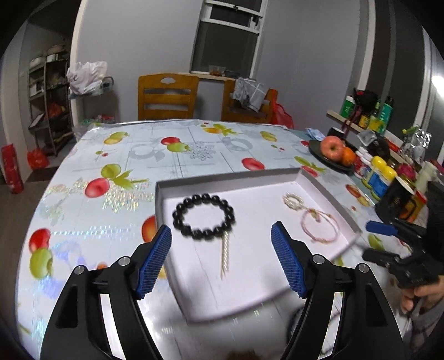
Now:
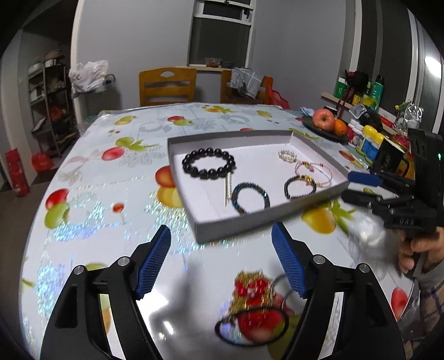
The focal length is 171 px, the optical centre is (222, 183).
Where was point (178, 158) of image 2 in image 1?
[168, 204]
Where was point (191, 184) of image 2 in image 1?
[182, 246]
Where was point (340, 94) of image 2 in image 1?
[347, 113]
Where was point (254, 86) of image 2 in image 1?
[258, 99]
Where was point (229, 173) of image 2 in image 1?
[226, 232]
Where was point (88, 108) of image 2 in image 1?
[85, 110]
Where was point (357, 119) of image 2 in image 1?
[366, 147]
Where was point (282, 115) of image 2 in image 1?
[287, 138]
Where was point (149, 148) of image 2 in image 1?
[136, 184]
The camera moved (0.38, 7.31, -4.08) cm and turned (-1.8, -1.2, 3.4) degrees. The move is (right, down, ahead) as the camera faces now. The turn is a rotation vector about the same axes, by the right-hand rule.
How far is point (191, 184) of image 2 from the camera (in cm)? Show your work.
Match in image 1: (182, 246)
Lens distortion: too large to triangulate
Depth ≈ 24.1 cm
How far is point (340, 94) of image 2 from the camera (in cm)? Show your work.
Match in image 1: (347, 113)
Lens distortion: too large to triangulate
Depth ≈ 82.8 cm
